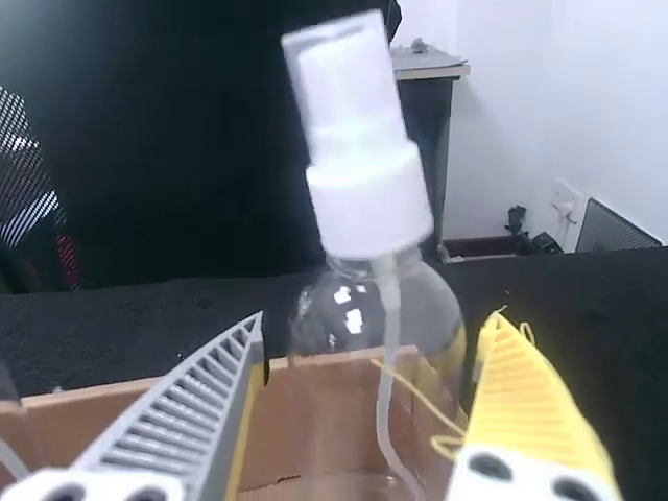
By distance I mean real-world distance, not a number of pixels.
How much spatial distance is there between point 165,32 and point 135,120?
3.17 inches

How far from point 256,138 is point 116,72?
5.15 inches

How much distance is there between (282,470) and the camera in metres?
0.252

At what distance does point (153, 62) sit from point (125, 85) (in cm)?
3.2

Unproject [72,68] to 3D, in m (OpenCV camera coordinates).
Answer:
(-0.223, -0.155, 0.404)

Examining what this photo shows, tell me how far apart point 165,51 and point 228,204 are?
0.148 m

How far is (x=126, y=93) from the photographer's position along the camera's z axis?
1.370ft

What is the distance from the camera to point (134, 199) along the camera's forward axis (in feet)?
1.520

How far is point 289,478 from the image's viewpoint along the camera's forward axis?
254 millimetres

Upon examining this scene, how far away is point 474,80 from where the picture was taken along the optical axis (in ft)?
4.930

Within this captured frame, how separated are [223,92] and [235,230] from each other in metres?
0.138

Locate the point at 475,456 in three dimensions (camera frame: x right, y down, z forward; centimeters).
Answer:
(2.2, 3.2, 7.4)

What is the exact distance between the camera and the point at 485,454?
0.242ft

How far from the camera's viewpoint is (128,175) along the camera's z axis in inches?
17.75

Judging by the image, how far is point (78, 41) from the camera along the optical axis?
0.397 meters

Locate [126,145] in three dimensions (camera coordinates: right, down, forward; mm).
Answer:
(-191, -96, 437)

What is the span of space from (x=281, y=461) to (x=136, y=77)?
1.119ft

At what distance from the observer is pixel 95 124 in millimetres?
426
